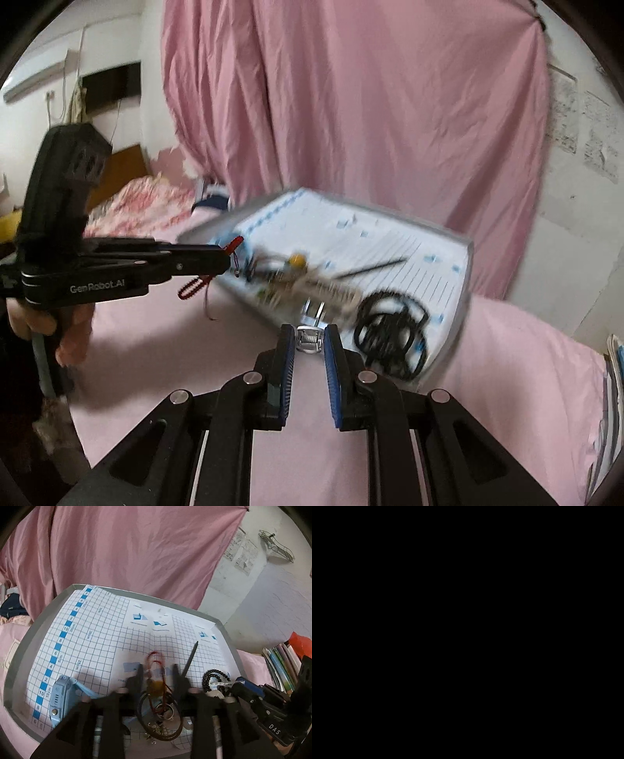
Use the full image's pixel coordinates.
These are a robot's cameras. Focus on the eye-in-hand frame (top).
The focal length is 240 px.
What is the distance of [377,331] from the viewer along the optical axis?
191mm

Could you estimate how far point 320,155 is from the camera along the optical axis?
2.667ft

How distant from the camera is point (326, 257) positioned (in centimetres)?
30.2

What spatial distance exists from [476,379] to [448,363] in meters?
0.032

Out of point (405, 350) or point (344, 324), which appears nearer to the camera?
point (405, 350)

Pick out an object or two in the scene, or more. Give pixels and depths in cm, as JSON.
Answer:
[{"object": "white hair clip", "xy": [310, 339], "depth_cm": 12.5}, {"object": "pink curtain", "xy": [351, 116], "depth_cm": 67.8}]

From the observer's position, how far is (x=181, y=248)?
151mm

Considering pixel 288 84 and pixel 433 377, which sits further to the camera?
pixel 288 84

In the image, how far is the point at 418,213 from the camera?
708 mm

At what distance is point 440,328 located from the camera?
20.3 centimetres

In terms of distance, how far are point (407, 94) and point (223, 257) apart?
0.693 m

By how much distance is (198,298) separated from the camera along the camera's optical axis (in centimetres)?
25.5

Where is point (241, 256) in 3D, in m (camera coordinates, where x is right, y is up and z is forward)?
(-0.078, 0.017, 0.273)

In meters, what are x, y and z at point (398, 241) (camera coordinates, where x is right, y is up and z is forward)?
(0.126, 0.041, 0.319)

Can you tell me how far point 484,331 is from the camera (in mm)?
190

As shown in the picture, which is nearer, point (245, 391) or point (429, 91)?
point (245, 391)

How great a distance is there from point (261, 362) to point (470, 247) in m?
0.304
